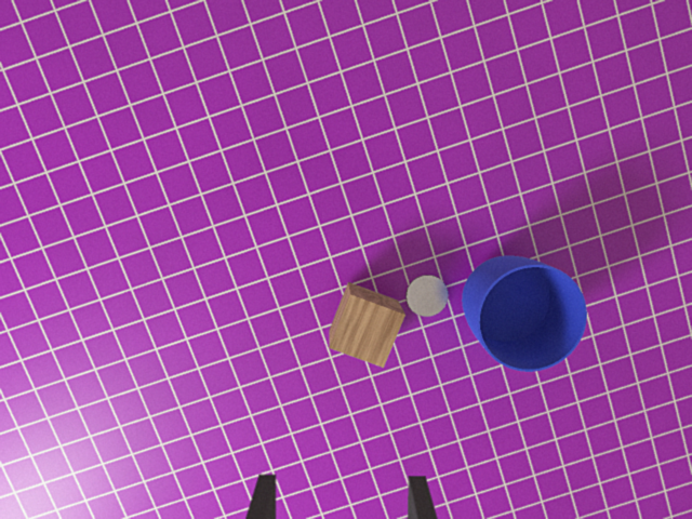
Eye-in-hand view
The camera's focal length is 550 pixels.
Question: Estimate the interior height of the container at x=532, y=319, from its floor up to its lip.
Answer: 36 millimeters

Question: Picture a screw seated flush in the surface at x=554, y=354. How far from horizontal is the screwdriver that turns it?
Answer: 1 degree

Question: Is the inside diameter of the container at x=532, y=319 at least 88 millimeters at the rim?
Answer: No

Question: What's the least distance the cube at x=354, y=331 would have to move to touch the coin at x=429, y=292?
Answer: 4 millimeters

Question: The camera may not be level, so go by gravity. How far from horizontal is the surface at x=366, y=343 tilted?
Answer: 0 degrees

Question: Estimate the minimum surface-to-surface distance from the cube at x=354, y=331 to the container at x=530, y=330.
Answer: 31 millimeters

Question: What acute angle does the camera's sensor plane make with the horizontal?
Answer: 10 degrees

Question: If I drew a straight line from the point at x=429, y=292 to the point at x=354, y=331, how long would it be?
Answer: 50 millimeters

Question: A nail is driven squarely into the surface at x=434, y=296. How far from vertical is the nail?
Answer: 0 degrees

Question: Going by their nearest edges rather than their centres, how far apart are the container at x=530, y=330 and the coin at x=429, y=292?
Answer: 7 millimeters

